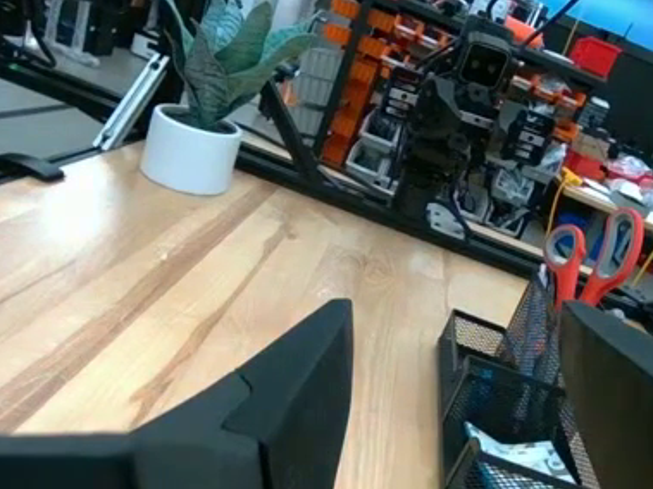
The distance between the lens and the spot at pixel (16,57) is 31.3 in.
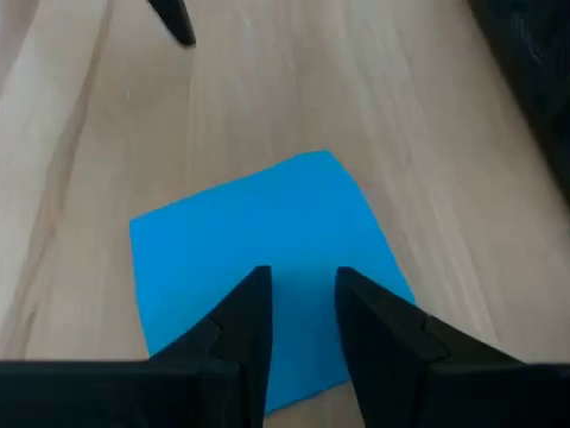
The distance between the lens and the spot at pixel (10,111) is 6.7 in.
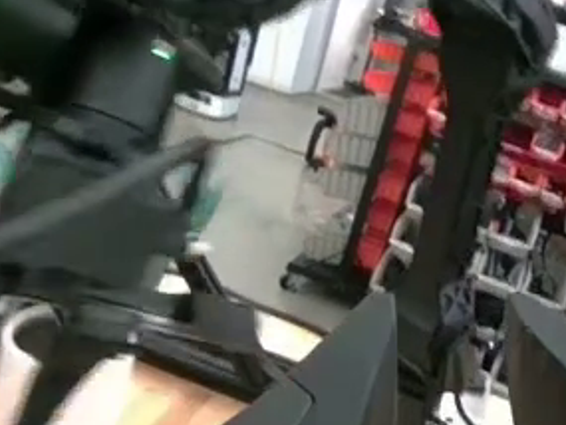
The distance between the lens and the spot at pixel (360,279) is 101.8 in.
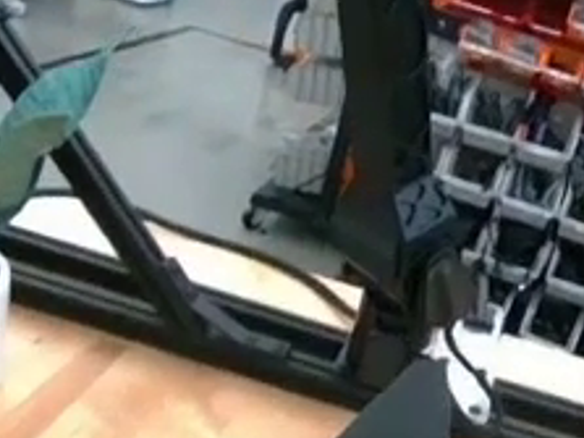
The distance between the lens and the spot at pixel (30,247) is 26.8 in.
